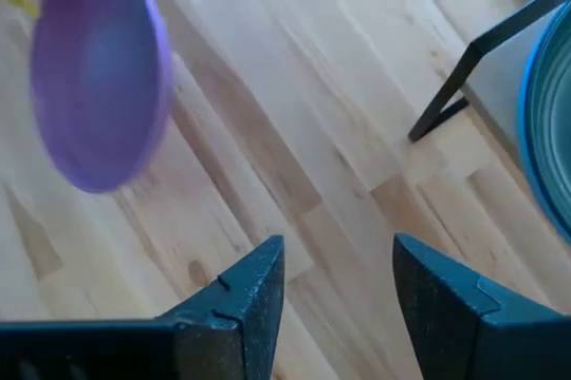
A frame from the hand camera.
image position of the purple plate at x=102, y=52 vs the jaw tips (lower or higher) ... higher
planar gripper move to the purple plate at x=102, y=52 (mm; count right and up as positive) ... (-190, +65)
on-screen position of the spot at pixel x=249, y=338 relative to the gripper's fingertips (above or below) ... below
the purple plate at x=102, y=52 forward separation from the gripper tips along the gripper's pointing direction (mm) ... 221
